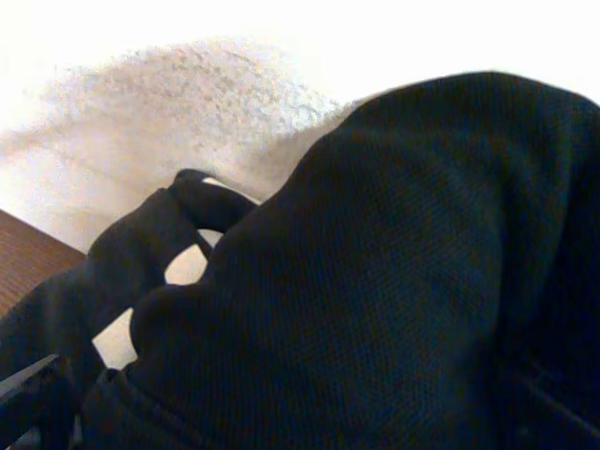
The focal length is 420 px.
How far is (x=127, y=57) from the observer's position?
13.8cm

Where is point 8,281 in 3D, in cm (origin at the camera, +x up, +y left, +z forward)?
(-3.2, 16.6, 22.9)

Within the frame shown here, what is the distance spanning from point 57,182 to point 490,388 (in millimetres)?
214

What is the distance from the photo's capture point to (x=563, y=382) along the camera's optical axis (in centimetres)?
7.8

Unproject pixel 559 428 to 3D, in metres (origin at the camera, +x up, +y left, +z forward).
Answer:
(-0.034, -0.043, 0.071)

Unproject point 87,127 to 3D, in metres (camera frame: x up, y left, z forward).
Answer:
(0.041, 0.090, 0.172)

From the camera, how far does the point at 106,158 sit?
0.180 meters

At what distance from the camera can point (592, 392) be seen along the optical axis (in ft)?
0.258

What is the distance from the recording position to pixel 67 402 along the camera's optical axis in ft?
0.295

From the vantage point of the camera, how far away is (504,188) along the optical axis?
0.299ft

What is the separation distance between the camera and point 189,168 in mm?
160

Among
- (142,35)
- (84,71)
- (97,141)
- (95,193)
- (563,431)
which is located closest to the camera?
(563,431)

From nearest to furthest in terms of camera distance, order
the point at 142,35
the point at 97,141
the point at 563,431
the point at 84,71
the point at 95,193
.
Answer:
1. the point at 563,431
2. the point at 142,35
3. the point at 84,71
4. the point at 97,141
5. the point at 95,193

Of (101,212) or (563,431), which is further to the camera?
(101,212)

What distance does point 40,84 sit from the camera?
167 millimetres

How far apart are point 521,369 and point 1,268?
265 millimetres

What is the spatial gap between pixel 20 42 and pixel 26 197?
11.1 centimetres

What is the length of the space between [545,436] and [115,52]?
15.6cm

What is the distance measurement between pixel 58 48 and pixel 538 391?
177 millimetres

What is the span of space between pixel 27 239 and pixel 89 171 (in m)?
0.098

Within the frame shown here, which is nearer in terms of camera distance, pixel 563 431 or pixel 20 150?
pixel 563 431

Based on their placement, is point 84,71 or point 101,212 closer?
point 84,71

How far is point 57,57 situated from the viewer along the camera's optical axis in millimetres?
152
